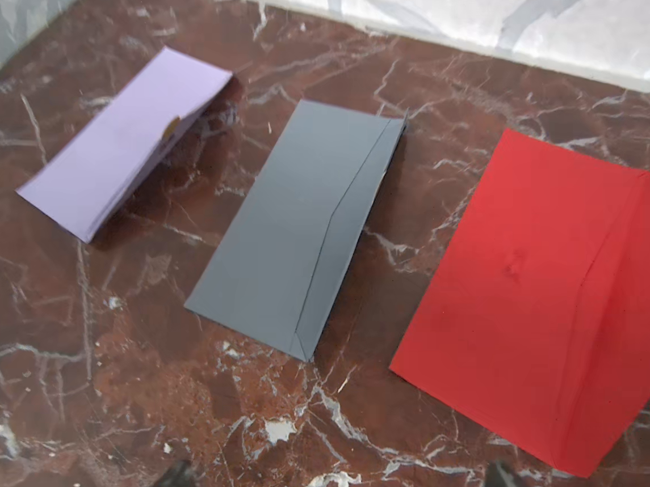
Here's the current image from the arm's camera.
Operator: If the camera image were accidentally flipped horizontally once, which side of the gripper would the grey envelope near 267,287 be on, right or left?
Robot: Right
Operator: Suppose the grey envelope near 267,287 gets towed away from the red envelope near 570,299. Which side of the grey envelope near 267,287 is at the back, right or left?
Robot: Right
